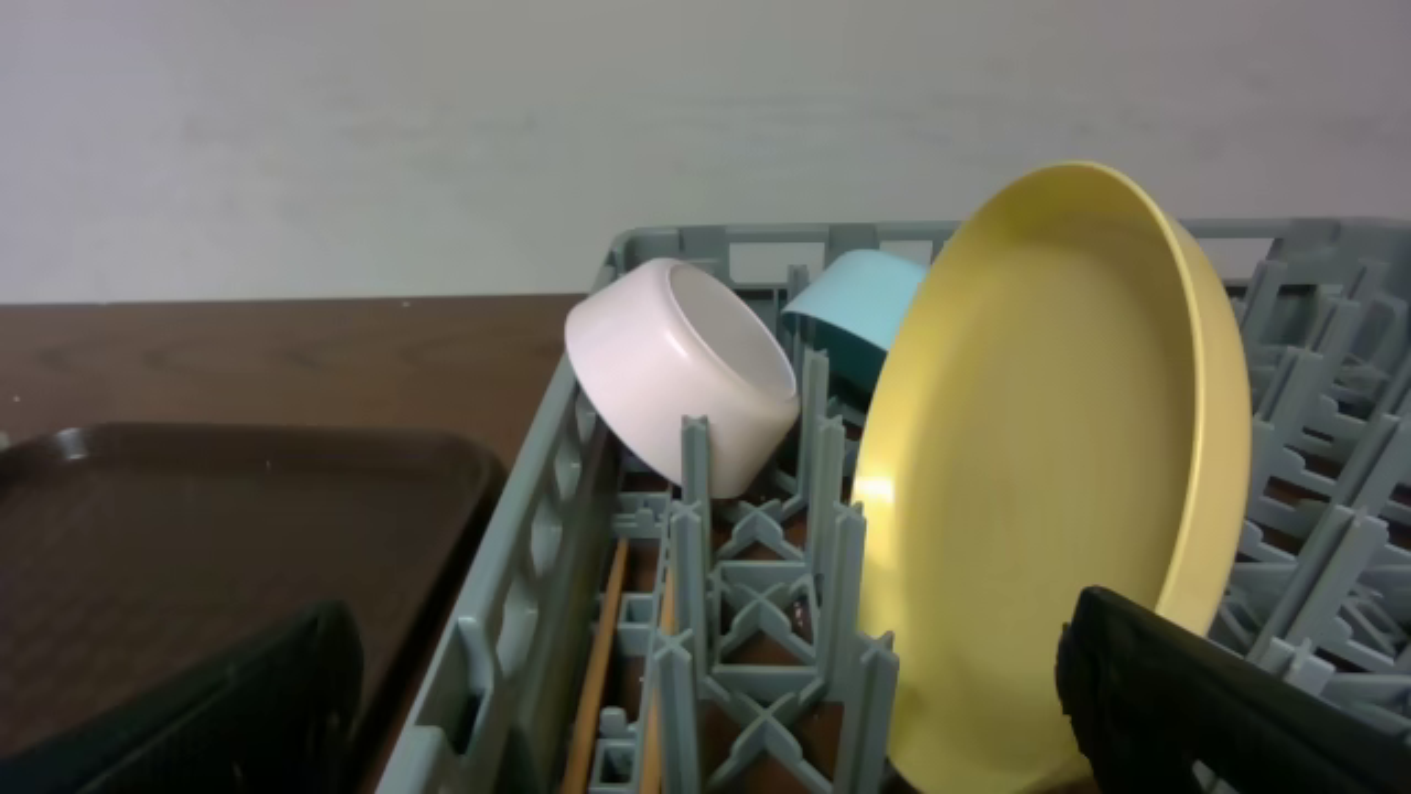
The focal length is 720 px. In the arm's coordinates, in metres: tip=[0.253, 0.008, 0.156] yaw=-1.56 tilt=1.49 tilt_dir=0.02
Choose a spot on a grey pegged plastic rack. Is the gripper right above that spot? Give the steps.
Grey pegged plastic rack: at (728, 550)
Spot straight below the gripper: below the image
Error right in the image ≈ 0.005 m
Error up in the image ≈ 0.186 m
Image right, in the arm's axes = (cos(yaw), sin(yaw)) = (cos(-1.56), sin(-1.56)) = (0.011, -1.000)
Image up, in the arm's axes = (-sin(yaw), cos(yaw)) = (1.000, 0.011)
Move = error right * image right + error up * image up = 0.005 * (0.011, -1.000) + 0.186 * (1.000, 0.011) = (0.186, -0.003) m
Goal = tip + move = (0.253, 0.008) + (0.186, -0.003) = (0.439, 0.005) m
Distance to move = sqrt(0.186^2 + (-0.003)^2) = 0.186 m
Lined up (within 0.02 m)? 0.186 >= 0.02, so no
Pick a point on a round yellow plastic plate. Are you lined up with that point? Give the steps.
Round yellow plastic plate: at (1037, 486)
Spot straight below the gripper: below the image
Error right in the image ≈ 0.102 m
Error up in the image ≈ 0.116 m
Image right, in the arm's axes = (cos(yaw), sin(yaw)) = (cos(-1.56), sin(-1.56)) = (0.011, -1.000)
Image up, in the arm's axes = (-sin(yaw), cos(yaw)) = (1.000, 0.011)
Move = error right * image right + error up * image up = 0.102 * (0.011, -1.000) + 0.116 * (1.000, 0.011) = (0.117, -0.101) m
Goal = tip + move = (0.253, 0.008) + (0.117, -0.101) = (0.370, -0.093) m
Distance to move = sqrt(0.117^2 + (-0.101)^2) = 0.155 m
Lined up (within 0.02 m)? 0.155 >= 0.02, so no
